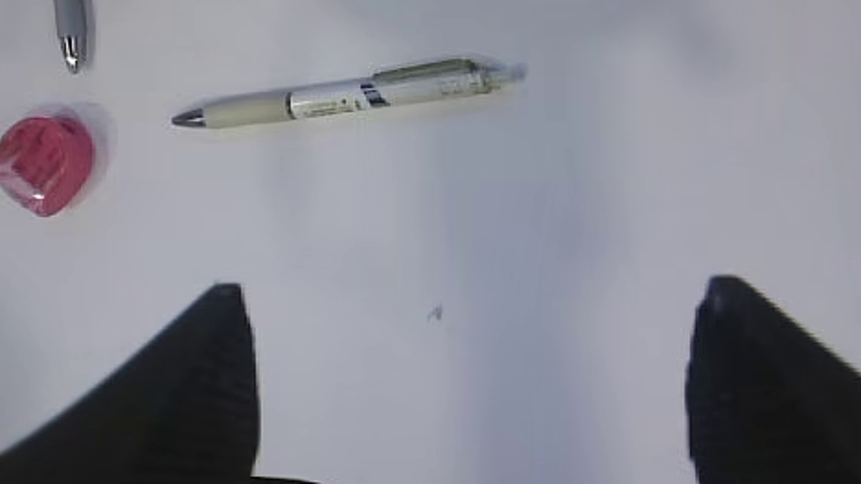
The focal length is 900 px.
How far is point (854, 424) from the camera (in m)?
0.082
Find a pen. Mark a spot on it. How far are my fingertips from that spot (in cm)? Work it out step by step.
Where the fingertips would meet: pixel (465, 305), depth ≈ 12.1 cm
Pen: pixel (447, 78), depth ≈ 36.3 cm
Forward = object depth − fingertip depth = 36.3 − 12.1 = 24.2 cm
Right of the fingertips ≈ -0.9 cm
Down from the fingertips ≈ -4.1 cm
Total distance = √(forward² + right² + down²) = √(24.2² + (-0.9)² + (-4.1)²) = 24.6 cm
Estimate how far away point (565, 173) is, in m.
0.363
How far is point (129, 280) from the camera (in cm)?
40.0
